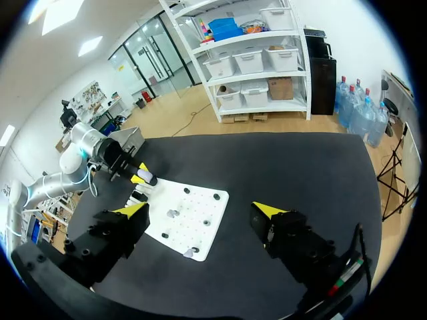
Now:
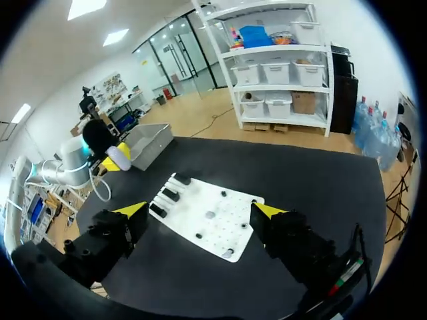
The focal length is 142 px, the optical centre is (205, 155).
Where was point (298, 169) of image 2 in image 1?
[266, 156]
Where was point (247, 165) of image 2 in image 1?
[211, 158]
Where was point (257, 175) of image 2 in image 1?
[221, 168]
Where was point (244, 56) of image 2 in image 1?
[216, 49]
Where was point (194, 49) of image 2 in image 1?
[168, 49]
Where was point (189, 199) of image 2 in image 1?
[156, 199]
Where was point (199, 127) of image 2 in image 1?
[179, 125]
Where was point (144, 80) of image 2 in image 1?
[122, 85]
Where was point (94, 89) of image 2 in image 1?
[74, 101]
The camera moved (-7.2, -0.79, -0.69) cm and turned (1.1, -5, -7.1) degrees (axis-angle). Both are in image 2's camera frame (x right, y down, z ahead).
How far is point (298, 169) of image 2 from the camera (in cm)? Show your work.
Match in image 1: (266, 156)
Lens distortion: too large to triangulate
Estimated depth: about 31.3 cm
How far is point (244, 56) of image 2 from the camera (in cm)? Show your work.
Match in image 1: (216, 49)
Lens distortion: too large to triangulate
Estimated depth: about 148.7 cm
